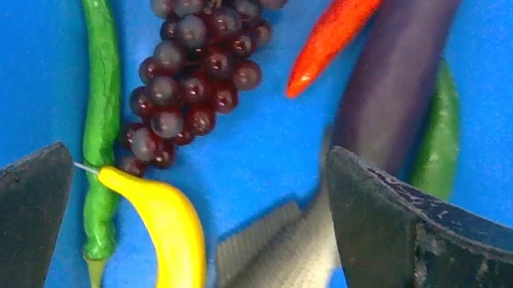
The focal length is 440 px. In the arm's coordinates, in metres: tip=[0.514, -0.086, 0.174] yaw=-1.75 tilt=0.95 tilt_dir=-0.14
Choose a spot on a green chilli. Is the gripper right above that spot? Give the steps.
Green chilli: pixel (104, 55)
Spot straight below the gripper: (217, 140)
Gap right in the image ≈ -0.076 m
Gap up in the image ≈ 0.056 m
Image right, in the arm's axes = (cos(yaw), sin(yaw)) = (cos(-1.75), sin(-1.75)) = (-0.178, -0.984)
Image up, in the arm's axes = (-sin(yaw), cos(yaw)) = (0.984, -0.178)
Move = gap right × image right + gap up × image up = -0.076 × (-0.178, -0.984) + 0.056 × (0.984, -0.178) = (0.069, 0.065) m
Target = tip + move = (0.514, -0.086) + (0.069, 0.065) = (0.583, -0.021) m
Length of the move = √(0.069² + 0.065²) = 0.095 m
Lined up (within 0.02 m)? 0.095 ≥ 0.02, so no
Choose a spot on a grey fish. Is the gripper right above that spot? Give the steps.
Grey fish: pixel (276, 259)
Spot straight below the gripper: (217, 140)
Gap right in the image ≈ 0.040 m
Gap up in the image ≈ -0.075 m
Image right, in the arm's axes = (cos(yaw), sin(yaw)) = (cos(-1.75), sin(-1.75)) = (-0.178, -0.984)
Image up, in the arm's axes = (-sin(yaw), cos(yaw)) = (0.984, -0.178)
Move = gap right × image right + gap up × image up = 0.040 × (-0.178, -0.984) + (-0.075) × (0.984, -0.178) = (-0.081, -0.026) m
Target = tip + move = (0.514, -0.086) + (-0.081, -0.026) = (0.433, -0.112) m
Length of the move = √((-0.081)² + (-0.026)²) = 0.085 m
Lined up (within 0.02 m)? 0.085 ≥ 0.02, so no
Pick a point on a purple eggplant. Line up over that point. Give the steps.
Purple eggplant: pixel (386, 98)
Spot straight below the gripper: (217, 140)
Gap right in the image ≈ 0.101 m
Gap up in the image ≈ 0.027 m
Image right, in the arm's axes = (cos(yaw), sin(yaw)) = (cos(-1.75), sin(-1.75)) = (-0.178, -0.984)
Image up, in the arm's axes = (-sin(yaw), cos(yaw)) = (0.984, -0.178)
Move = gap right × image right + gap up × image up = 0.101 × (-0.178, -0.984) + 0.027 × (0.984, -0.178) = (0.009, -0.104) m
Target = tip + move = (0.514, -0.086) + (0.009, -0.104) = (0.523, -0.190) m
Length of the move = √(0.009² + (-0.104)²) = 0.104 m
Lined up already (within 0.02 m)? 0.104 ≥ 0.02, so no
